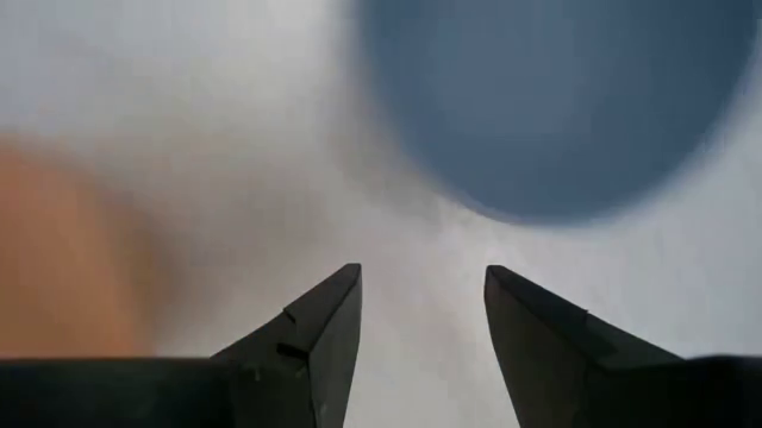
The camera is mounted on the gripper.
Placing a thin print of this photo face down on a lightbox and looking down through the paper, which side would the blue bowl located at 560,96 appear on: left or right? left
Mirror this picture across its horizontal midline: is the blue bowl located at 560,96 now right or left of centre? right
